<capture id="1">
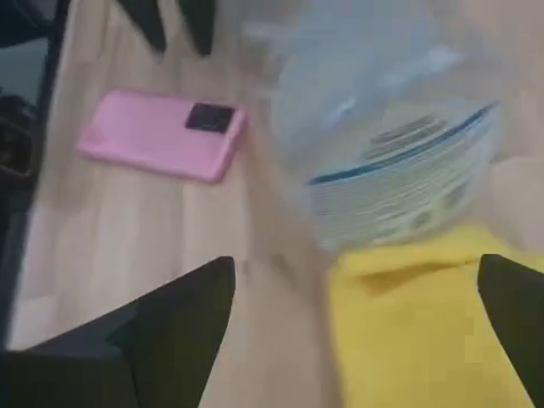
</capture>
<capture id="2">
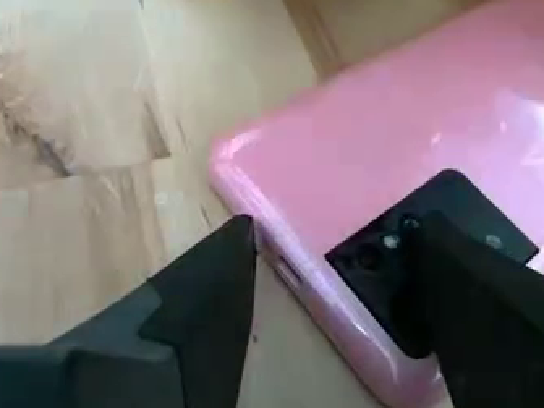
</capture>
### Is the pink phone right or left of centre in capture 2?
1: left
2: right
2

